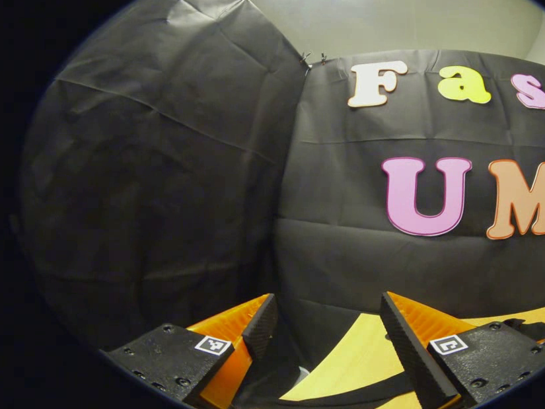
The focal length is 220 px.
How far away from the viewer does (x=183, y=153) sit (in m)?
0.45

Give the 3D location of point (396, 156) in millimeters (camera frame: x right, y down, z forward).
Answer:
(420, -192, 613)

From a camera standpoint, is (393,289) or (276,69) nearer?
(393,289)

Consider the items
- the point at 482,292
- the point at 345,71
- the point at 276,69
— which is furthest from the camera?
the point at 345,71

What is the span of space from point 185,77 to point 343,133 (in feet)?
2.06

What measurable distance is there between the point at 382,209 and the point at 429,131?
0.37 meters

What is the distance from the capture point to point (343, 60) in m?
0.79

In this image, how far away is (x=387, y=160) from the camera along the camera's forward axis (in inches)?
24.86

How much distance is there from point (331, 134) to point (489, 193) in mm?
662

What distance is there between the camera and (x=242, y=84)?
557 millimetres

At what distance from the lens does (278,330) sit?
2.516 ft

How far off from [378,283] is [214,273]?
51.2 centimetres

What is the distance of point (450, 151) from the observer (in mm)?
481

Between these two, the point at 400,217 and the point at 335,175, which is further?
the point at 335,175

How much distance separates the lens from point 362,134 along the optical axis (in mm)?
700

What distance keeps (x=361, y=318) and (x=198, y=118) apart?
802 millimetres

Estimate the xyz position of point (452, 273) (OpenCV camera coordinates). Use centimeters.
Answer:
(53.7, 26.8, 44.2)

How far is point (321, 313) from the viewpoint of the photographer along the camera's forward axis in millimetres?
675

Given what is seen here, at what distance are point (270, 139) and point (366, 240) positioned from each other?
1.729 feet

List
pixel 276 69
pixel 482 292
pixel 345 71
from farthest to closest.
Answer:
pixel 345 71 > pixel 276 69 > pixel 482 292

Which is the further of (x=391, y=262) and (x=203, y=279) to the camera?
(x=391, y=262)

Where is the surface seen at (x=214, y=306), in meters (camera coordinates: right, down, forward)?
(-0.186, 0.322, 0.520)

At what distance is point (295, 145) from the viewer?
2.821 feet
